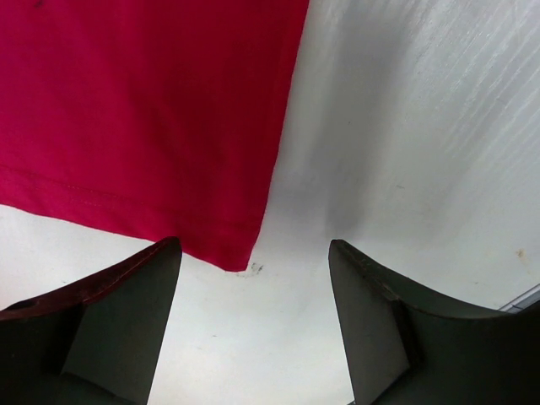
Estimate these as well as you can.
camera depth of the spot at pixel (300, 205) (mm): 142
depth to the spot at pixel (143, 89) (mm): 111
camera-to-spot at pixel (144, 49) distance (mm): 103
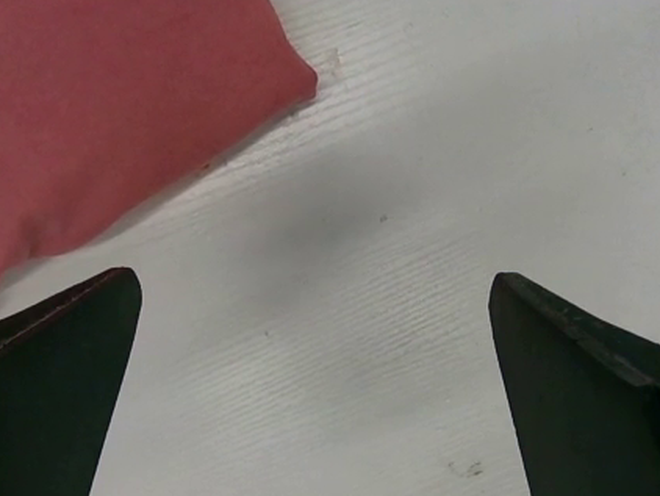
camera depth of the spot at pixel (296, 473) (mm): 295
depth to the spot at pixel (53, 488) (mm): 110
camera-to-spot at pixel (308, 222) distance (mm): 276
